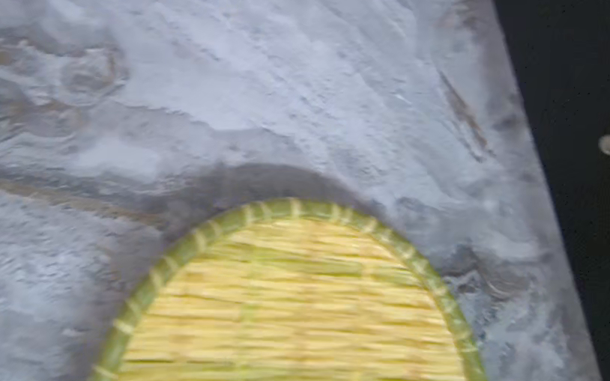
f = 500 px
Prompt: Let me know the depth of the point at (x=459, y=345). I need it in inches.
Response: 9.8 in.

Prompt: How far does the camera sit from the point at (x=130, y=181)? I need it in inches.
Response: 8.0 in.

Prompt: Estimate depth: the point at (x=588, y=168). I need it in inches.
Response: 10.3 in.

Prompt: Depth to the point at (x=405, y=77), please. I need it in inches.
Response: 11.0 in.

